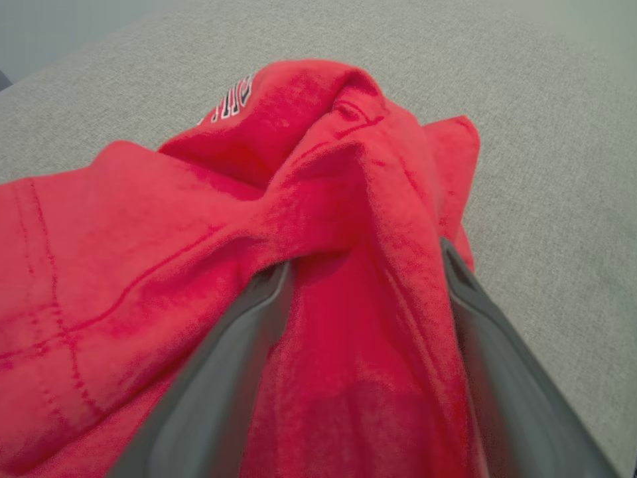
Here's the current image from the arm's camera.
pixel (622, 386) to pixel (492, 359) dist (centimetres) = 14.3
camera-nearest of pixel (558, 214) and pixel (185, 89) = pixel (558, 214)
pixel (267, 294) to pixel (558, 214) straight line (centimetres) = 18.8
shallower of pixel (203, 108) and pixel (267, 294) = pixel (267, 294)
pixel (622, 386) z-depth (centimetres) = 14.1
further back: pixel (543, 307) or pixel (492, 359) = pixel (543, 307)
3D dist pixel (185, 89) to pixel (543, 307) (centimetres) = 26.7
